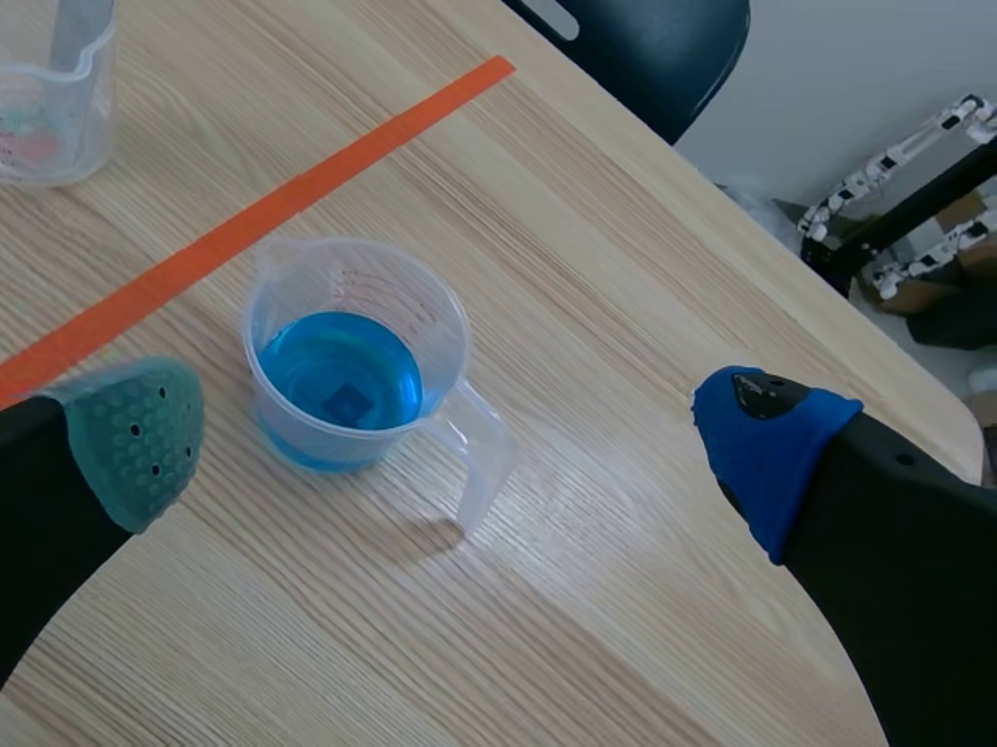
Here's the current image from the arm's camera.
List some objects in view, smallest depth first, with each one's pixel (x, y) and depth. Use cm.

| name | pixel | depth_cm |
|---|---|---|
| clear plastic measuring cup | [298, 279] | 27.0 |
| orange tape strip | [125, 307] | 30.1 |
| clear plastic measuring cup | [56, 56] | 30.4 |
| dark blue chair | [664, 59] | 60.1 |

